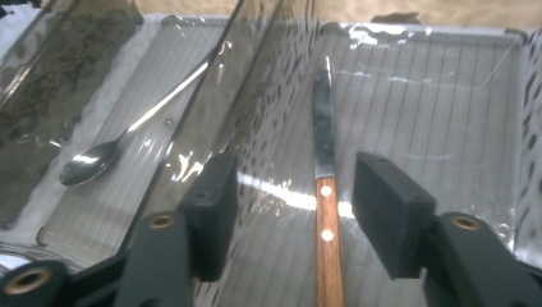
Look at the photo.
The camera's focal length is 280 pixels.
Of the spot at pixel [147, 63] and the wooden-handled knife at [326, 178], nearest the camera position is the wooden-handled knife at [326, 178].
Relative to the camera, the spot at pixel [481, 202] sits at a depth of 16.2 cm.
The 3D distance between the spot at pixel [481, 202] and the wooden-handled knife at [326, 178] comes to 9.1 cm.
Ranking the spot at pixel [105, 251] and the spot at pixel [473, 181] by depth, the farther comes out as the spot at pixel [105, 251].
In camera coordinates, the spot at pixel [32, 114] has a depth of 22.7 cm.
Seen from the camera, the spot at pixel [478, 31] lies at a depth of 20.6 cm.
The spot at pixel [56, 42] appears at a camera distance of 23.6 cm.
